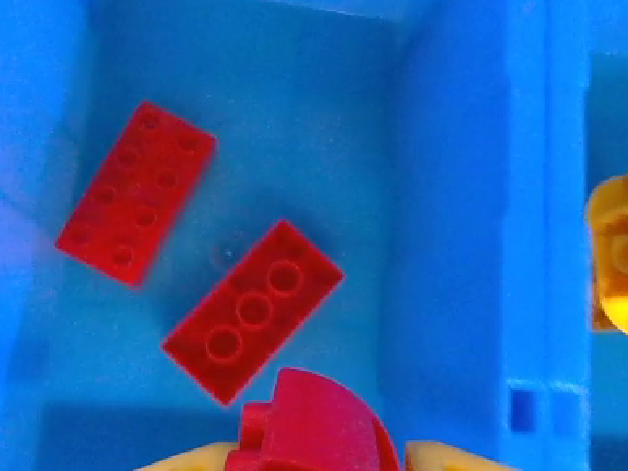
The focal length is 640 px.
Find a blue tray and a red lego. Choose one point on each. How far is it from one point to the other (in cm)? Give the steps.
Blue tray: pixel (421, 42), depth ≈ 24.7 cm
Red lego: pixel (115, 230), depth ≈ 22.9 cm
Offset across the image ≈ 13.5 cm
Depth offset = 24.7 - 22.9 = 1.8 cm
Distance = √(offset across the image² + depth offset²) = √(13.5² + 1.8²) = 13.6 cm
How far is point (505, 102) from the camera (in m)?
0.164
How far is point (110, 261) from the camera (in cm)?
22.4
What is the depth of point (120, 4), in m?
0.261
